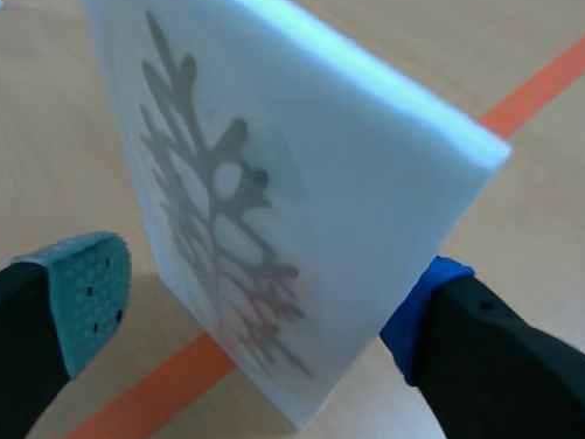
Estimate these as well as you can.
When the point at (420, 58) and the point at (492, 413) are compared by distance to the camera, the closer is the point at (492, 413).
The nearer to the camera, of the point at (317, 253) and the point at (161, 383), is the point at (317, 253).
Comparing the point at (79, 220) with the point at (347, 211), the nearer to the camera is the point at (347, 211).
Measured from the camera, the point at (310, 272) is 97 mm away.
